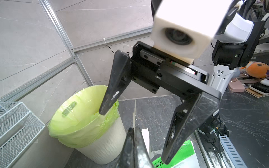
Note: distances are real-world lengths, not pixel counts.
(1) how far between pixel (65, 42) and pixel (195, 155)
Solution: About 86.6 cm.
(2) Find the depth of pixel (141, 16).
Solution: 54.3 cm from the camera.
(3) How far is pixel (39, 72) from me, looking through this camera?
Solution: I'd say 49.1 cm.
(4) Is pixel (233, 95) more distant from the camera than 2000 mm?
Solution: No
